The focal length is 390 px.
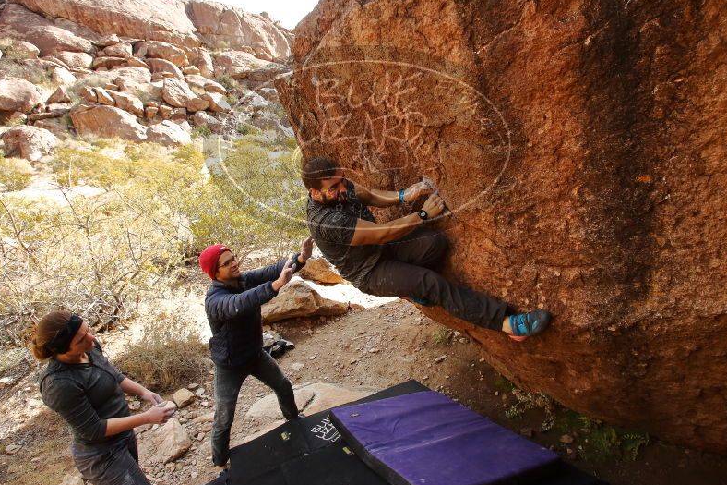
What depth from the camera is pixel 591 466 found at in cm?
287

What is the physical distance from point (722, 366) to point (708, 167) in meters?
1.06

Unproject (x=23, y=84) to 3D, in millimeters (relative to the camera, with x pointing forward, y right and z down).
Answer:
(21283, -18363, -8519)

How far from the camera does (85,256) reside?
652 cm

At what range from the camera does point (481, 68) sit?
6.33 ft

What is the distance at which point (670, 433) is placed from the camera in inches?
103

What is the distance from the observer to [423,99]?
2.20m

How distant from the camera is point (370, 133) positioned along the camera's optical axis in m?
2.59

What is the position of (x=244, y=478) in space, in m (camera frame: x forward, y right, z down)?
(2.85, -0.87, 1.71)

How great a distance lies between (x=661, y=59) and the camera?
5.19ft

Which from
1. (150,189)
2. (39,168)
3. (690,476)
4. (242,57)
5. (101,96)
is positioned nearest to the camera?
(690,476)

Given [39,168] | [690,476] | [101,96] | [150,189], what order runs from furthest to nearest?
1. [101,96]
2. [39,168]
3. [150,189]
4. [690,476]

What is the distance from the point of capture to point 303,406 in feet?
13.6

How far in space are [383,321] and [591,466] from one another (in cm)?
316

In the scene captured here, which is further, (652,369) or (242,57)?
(242,57)

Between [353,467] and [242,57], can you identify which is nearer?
[353,467]

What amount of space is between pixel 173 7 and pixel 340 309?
39548mm

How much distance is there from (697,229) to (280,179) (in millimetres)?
7045

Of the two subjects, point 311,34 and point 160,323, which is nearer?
point 311,34

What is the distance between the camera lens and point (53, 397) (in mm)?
2107

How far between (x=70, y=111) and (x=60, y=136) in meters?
2.55

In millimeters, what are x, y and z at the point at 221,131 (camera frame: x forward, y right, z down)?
(3297, -1187, -928)

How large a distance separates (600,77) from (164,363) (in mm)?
5515
